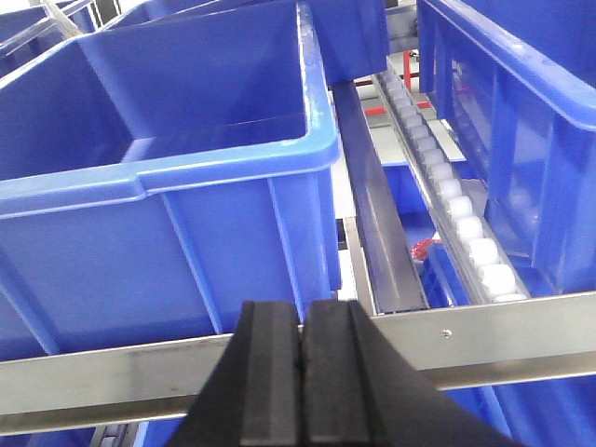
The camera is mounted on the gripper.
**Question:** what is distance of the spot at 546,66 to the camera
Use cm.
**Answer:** 30.1 centimetres.

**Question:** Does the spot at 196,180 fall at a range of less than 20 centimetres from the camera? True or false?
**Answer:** False.

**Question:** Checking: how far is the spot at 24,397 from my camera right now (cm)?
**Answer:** 37.4 centimetres.

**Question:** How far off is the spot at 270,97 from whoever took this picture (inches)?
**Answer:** 27.5 inches.

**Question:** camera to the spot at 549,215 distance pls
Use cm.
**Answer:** 33.6 centimetres.

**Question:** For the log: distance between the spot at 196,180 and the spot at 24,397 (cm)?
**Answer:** 25.6 centimetres.

